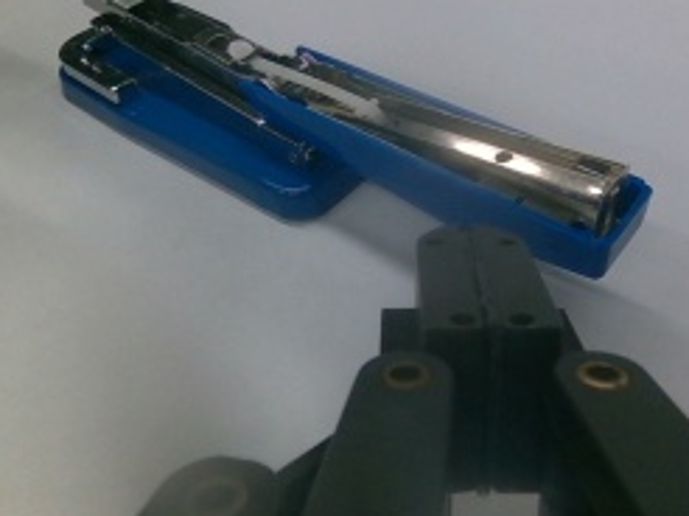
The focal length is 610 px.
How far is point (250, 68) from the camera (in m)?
0.182
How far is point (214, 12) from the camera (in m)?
0.271
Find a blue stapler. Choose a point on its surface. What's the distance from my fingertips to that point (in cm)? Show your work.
Where the fingertips would meet: pixel (458, 273), depth ≈ 11.2 cm
Blue stapler: pixel (289, 127), depth ≈ 17.4 cm
Ahead = object depth - fingertip depth = 17.4 - 11.2 = 6.2 cm
Right of the fingertips ≈ -4.3 cm
Down from the fingertips ≈ -3.8 cm
Total distance = √(ahead² + right² + down²) = √(6.2² + (-4.3)² + (-3.8)²) = 8.4 cm
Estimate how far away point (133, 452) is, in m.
0.134
